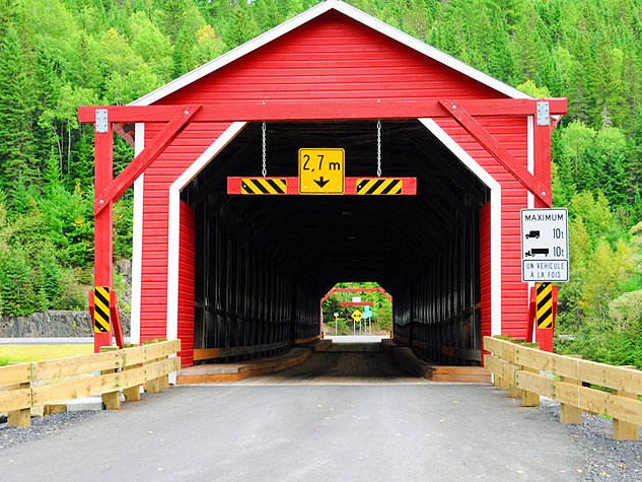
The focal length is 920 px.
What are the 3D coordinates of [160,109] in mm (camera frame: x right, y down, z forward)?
(-2388, -1965, 13747)

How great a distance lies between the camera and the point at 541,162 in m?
13.7

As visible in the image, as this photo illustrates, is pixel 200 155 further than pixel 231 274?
No

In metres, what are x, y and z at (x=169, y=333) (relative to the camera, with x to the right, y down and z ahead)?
(-2.61, 1.60, 15.95)

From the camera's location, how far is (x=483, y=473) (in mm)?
6366

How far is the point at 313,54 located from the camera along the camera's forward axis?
16471mm

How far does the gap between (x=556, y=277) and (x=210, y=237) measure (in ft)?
32.2

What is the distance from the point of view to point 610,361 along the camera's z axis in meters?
43.2

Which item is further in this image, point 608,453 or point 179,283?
point 179,283

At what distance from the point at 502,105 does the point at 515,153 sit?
2.75 m

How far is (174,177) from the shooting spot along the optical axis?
16.3 meters

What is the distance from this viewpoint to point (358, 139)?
19070 millimetres

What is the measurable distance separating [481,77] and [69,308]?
164 ft

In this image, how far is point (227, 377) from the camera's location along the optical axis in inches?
638

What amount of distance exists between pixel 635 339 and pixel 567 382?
41296mm

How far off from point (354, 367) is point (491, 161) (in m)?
12.3

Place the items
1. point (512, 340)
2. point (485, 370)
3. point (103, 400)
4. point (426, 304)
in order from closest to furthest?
point (103, 400), point (512, 340), point (485, 370), point (426, 304)

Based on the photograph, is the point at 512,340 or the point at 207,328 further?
the point at 207,328

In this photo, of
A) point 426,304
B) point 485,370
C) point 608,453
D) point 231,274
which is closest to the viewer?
point 608,453

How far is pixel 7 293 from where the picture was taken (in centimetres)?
5754

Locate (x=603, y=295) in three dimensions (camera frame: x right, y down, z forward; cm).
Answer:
(2244, 434, 7275)

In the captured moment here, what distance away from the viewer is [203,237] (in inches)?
745

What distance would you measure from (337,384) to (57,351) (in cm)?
2427
